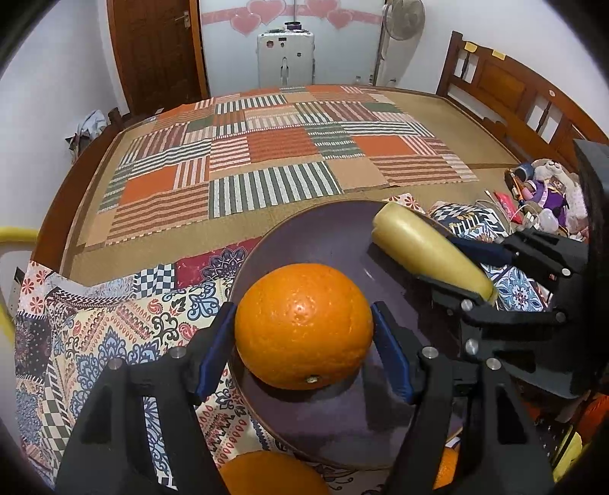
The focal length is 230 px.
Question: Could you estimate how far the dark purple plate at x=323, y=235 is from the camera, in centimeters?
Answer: 17.7cm

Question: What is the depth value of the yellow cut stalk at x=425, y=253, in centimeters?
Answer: 14.0cm

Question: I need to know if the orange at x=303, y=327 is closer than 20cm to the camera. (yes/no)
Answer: yes

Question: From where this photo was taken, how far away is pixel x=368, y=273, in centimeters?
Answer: 16.7cm

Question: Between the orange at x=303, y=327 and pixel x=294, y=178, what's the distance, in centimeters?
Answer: 47.7cm

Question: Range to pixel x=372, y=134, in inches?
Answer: 26.3in

